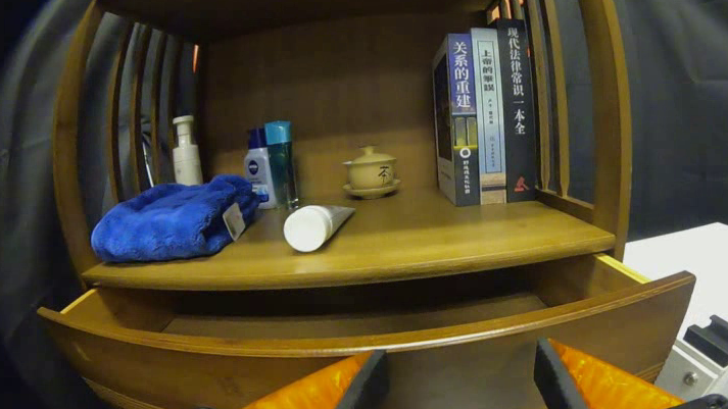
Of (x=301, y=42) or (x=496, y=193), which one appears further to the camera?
(x=301, y=42)

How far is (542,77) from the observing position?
344 mm

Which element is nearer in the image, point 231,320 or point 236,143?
point 231,320

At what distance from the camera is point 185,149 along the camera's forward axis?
1.667 feet

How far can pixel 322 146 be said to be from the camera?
61.3 cm

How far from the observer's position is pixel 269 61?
587 mm

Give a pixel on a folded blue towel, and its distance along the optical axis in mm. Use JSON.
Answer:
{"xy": [172, 221], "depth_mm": 303}

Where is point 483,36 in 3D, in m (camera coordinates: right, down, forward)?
(0.137, -0.255, 0.363)

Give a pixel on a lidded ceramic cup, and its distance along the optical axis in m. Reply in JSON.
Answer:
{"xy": [372, 172], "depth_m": 0.515}

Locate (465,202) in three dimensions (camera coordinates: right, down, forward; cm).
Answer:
(12.7, -0.3, 40.9)

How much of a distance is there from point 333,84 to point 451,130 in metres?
0.291

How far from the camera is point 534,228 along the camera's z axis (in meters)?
0.278

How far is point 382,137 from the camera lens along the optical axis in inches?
23.64

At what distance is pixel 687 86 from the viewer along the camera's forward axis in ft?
2.148

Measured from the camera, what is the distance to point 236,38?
579 mm

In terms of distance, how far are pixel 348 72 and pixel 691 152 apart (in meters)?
1.085

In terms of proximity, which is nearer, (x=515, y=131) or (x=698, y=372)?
(x=698, y=372)

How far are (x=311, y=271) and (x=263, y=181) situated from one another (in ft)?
1.080

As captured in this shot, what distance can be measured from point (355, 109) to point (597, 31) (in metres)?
0.445

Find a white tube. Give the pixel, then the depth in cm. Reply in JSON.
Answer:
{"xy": [314, 225], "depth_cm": 29.4}

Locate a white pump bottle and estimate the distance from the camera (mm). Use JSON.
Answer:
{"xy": [186, 152], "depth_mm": 509}

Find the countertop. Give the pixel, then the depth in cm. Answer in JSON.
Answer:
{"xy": [425, 242], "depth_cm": 28.6}
